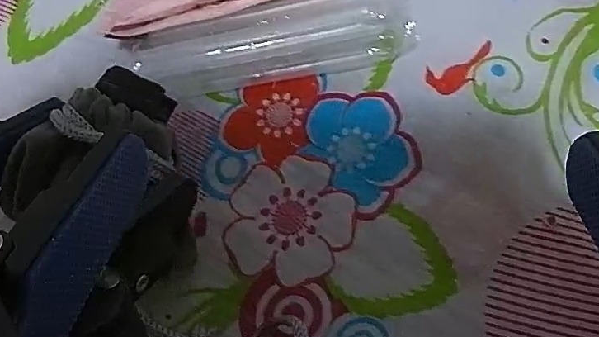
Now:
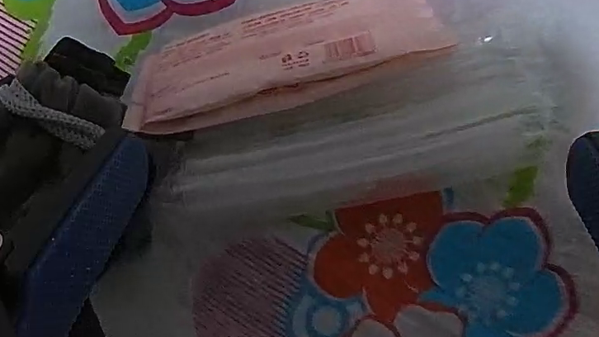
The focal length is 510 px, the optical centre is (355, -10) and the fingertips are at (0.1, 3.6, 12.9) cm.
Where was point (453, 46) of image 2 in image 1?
out of view
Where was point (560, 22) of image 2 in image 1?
out of view
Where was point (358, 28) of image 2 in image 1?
out of view
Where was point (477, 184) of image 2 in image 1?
[343, 72]
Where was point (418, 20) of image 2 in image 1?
out of view
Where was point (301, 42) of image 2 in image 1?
out of view
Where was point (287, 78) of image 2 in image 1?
out of view
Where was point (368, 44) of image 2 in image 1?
out of view
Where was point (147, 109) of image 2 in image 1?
[115, 17]
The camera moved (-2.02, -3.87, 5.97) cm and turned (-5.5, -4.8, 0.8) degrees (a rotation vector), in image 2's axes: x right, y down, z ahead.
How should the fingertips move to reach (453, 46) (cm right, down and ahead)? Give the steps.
Match in image 1: out of view, so can't triangulate
Depth by eye: about 14.0 cm
Right of the camera = (x - centre x) * depth / focal length = (453 - 355) * 14.0 / 510 = 2.7 cm
Down from the camera = (y - centre y) * depth / focal length = (46 - (-10)) * 14.0 / 510 = 1.5 cm
From the fingertips = (right, down, depth) - fingertips = (2.7, 1.5, 14.0) - (0.1, 3.6, 12.9) = (2.6, -2.1, 1.1) cm
Would closing now pinch that exact spot? no
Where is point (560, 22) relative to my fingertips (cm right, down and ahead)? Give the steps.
Match in image 1: out of view, so can't triangulate
Depth by eye: about 15.4 cm
Right of the camera: about 6.6 cm
Down from the camera: about 1.0 cm
From the fingertips = (right, down, depth) - fingertips = (6.6, 1.0, 15.4) - (0.1, 3.6, 12.9) = (6.5, -2.6, 2.5) cm
Would closing now pinch that exact spot? no
